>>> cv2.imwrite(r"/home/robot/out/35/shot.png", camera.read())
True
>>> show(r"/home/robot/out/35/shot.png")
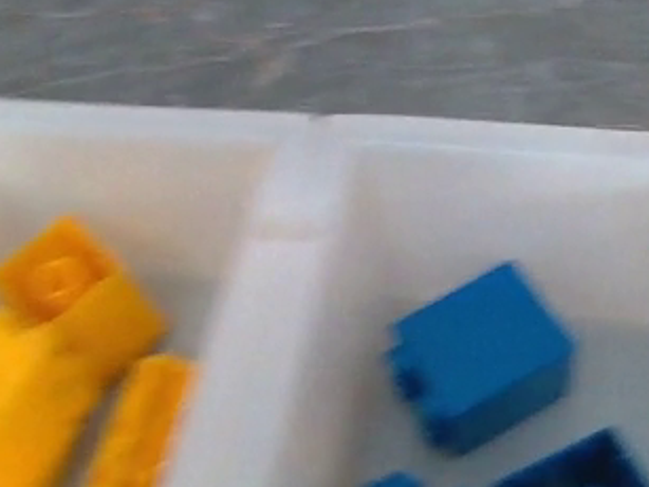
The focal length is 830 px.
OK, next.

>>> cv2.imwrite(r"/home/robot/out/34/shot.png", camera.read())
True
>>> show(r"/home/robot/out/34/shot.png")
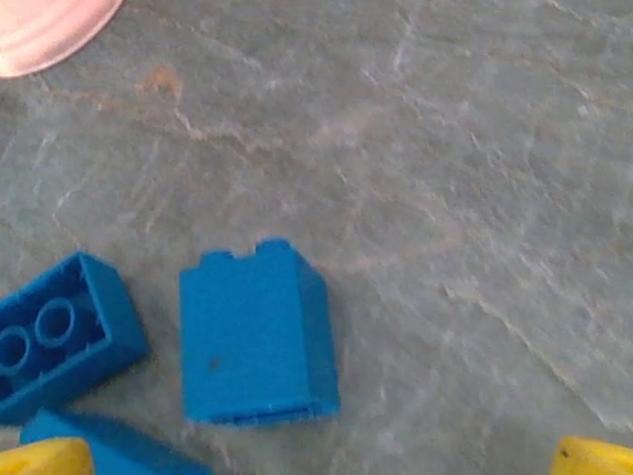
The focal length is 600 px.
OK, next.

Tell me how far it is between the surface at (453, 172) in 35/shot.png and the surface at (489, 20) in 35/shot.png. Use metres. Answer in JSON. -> {"answer_m": 0.153}
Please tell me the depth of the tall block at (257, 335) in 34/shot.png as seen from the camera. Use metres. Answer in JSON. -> {"answer_m": 0.143}
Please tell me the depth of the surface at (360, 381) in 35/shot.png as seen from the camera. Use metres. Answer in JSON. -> {"answer_m": 0.229}
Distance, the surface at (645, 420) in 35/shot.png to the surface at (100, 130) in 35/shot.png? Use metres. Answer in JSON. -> {"answer_m": 0.169}
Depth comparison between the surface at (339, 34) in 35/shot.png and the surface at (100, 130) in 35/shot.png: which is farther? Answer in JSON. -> {"answer": "surface at (339, 34) in 35/shot.png"}
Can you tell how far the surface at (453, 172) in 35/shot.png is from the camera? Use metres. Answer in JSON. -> {"answer_m": 0.197}
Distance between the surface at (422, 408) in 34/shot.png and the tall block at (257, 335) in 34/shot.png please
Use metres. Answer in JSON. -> {"answer_m": 0.050}
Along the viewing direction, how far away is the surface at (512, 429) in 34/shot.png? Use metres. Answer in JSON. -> {"answer_m": 0.150}
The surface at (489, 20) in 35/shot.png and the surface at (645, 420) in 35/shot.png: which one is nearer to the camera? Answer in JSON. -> {"answer": "surface at (645, 420) in 35/shot.png"}
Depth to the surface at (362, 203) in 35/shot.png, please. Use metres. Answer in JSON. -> {"answer_m": 0.207}
